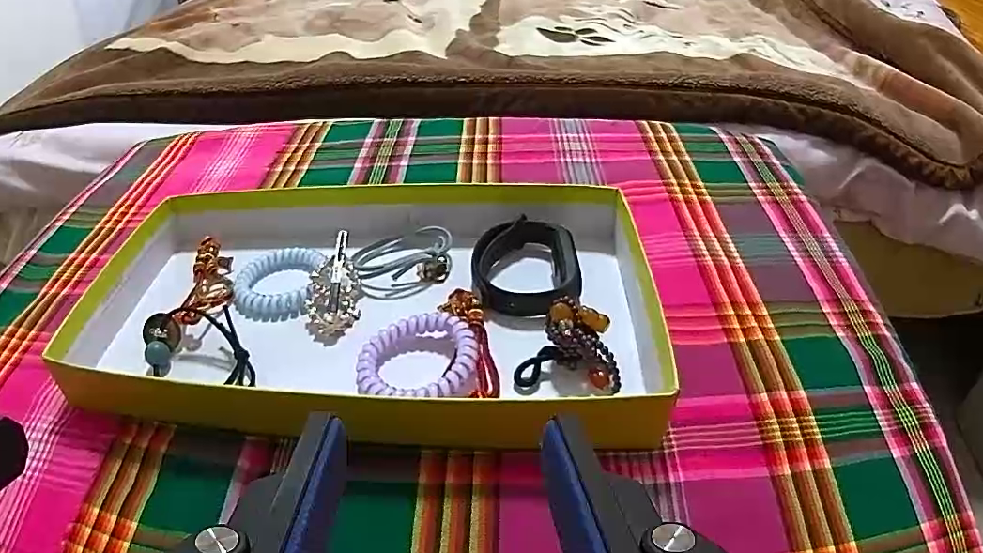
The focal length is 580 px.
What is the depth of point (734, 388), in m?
0.231
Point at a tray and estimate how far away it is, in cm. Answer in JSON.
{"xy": [628, 419], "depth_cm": 19.9}
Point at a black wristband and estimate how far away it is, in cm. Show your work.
Position in the image: (508, 237)
Edge pixels: (472, 266), (578, 266)
Apparent span = 578 - 472 = 106 px
Actual span ~ 5.3 cm
Distance from the camera = focal length * actual span / apparent span = 580 * 5.3 / 106 = 29.0 cm
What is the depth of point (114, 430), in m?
0.233
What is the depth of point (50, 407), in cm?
24.3
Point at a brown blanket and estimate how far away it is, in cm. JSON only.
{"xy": [414, 24], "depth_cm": 95.7}
